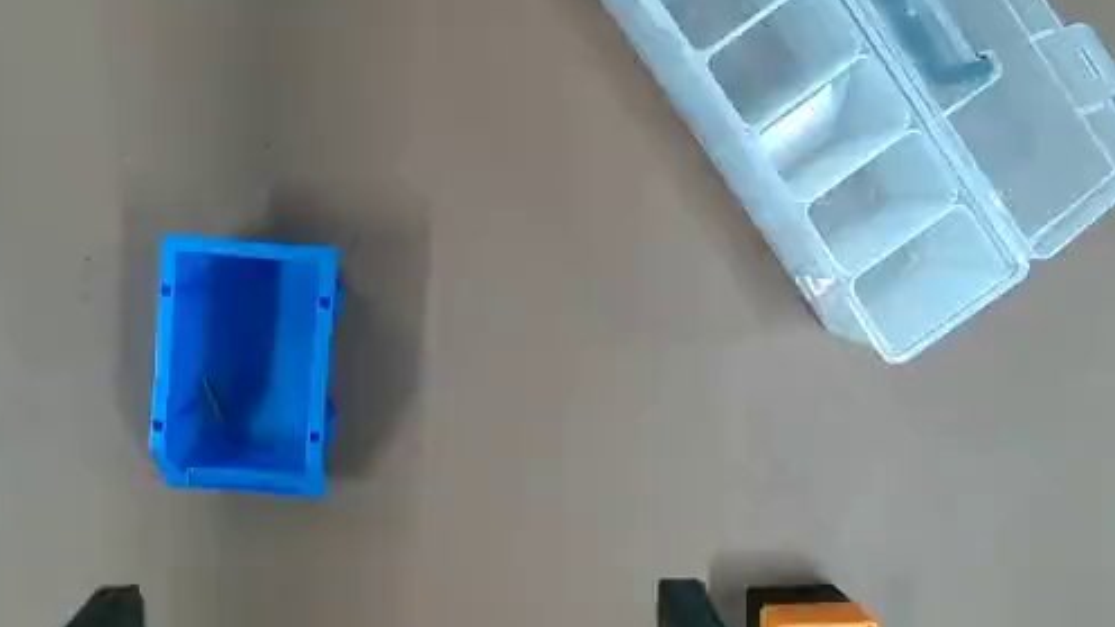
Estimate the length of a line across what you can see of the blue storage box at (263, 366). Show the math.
True size ≈ 11.2 cm
Edges: (156, 360), (329, 371)
Apparent size = √((329 - 156)² + (371 - 360)²) = 173 px
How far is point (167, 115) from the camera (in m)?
0.626
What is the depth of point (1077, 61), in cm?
55.9
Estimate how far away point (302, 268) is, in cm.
63.3
